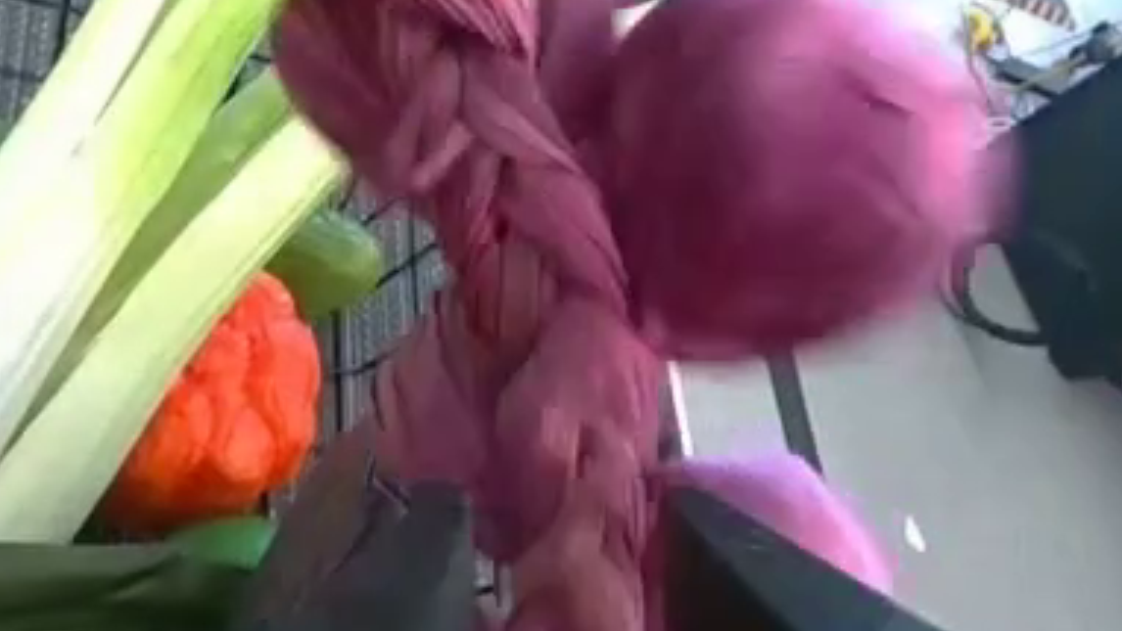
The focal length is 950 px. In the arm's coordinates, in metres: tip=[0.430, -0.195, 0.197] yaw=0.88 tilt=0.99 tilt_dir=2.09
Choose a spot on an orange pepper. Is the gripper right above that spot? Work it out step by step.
Orange pepper: at (230, 435)
Going straight down, the gripper lands at: (577, 516)
Gap right in the image ≈ -0.014 m
Gap up in the image ≈ 0.064 m
Image right, in the arm's axes = (cos(yaw), sin(yaw)) = (cos(0.88), sin(0.88)) = (0.637, 0.771)
Image up, in the arm's axes = (-sin(yaw), cos(yaw)) = (-0.771, 0.637)
Move = gap right · image right + gap up · image up = -0.014 · (0.637, 0.771) + 0.064 · (-0.771, 0.637) = (-0.058, 0.030) m
Goal = tip + move = (0.430, -0.195) + (-0.058, 0.030) = (0.372, -0.165) m
Length of the move = √((-0.058)² + 0.030²) = 0.065 m
Lined up (within 0.02 m)? 0.065 ≥ 0.02, so no
